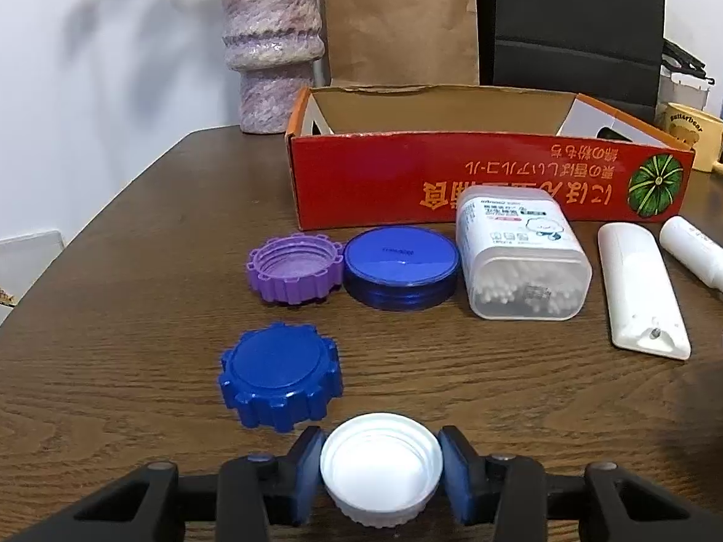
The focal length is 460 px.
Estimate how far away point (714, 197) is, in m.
0.424
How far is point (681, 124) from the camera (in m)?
0.488
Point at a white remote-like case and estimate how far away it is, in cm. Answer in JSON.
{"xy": [643, 312], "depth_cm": 22.0}
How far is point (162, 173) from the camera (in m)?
0.463
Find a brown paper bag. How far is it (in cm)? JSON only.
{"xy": [401, 20], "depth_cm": 51.4}
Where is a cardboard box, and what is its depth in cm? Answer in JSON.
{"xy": [380, 154], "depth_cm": 29.0}
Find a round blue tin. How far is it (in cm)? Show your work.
Pixel: (401, 267)
Edge pixels: (344, 268), (458, 268)
Apparent size = 458 - 344 = 114 px
Physical size ≈ 6.1 cm
Distance = focal length · physical size / apparent size = 460 · 6.1 / 114 = 24.6 cm
